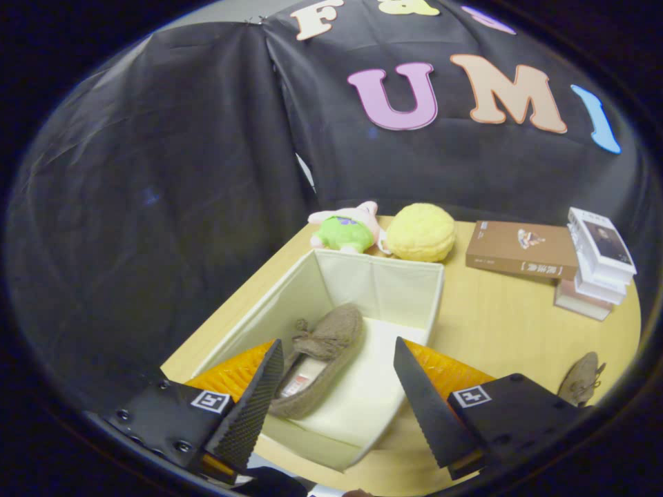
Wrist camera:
How far away from the viewer does the cream fabric storage box at pixel (404,276) sit?
[A] 0.28 m
[B] 0.19 m
[C] 0.42 m
[D] 0.13 m
A
How far away from the viewer does the yellow round plush at pixel (420,232) sit?
[A] 0.47 m
[B] 1.00 m
A
Along the viewing direction, how far away is the pink-and-green plush toy at pixel (346,229)?
[A] 0.55 m
[B] 0.84 m
A
